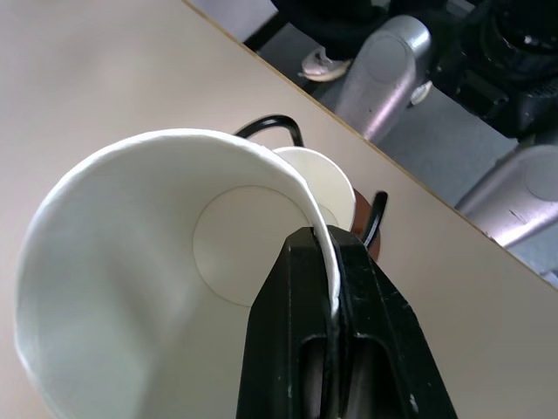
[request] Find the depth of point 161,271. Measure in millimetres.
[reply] 124 mm.
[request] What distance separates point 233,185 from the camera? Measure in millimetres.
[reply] 125 mm.
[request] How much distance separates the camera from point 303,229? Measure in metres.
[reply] 0.080 m.
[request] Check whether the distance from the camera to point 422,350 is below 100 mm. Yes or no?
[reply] Yes.
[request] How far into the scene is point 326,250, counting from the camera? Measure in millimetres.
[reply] 70 mm.
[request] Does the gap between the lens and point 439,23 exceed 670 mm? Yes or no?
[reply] No.
